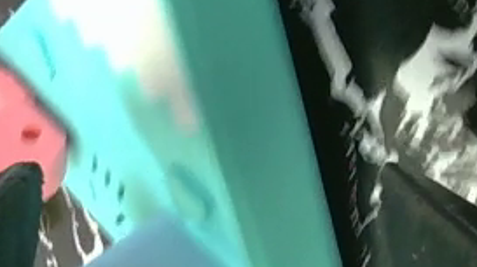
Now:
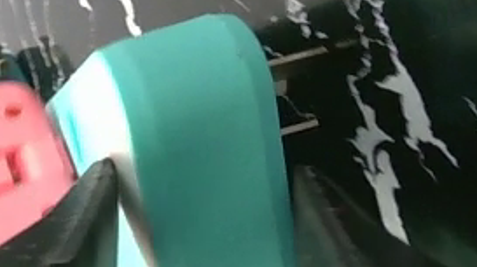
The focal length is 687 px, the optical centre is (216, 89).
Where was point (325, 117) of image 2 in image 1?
out of view
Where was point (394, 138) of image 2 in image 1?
out of view
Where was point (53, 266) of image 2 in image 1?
on the gripper
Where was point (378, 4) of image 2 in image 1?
out of view
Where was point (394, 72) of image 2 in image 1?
out of view
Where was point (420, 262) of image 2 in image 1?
on the gripper
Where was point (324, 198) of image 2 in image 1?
on the gripper
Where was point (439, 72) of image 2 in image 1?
out of view
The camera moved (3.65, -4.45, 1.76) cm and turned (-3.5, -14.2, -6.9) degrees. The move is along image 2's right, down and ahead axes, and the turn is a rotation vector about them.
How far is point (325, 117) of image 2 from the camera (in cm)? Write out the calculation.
In image 1: out of view, so can't triangulate
Estimated depth ~ 15.8 cm
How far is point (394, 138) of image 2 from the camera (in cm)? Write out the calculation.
In image 1: out of view, so can't triangulate
Estimated depth ~ 14.1 cm
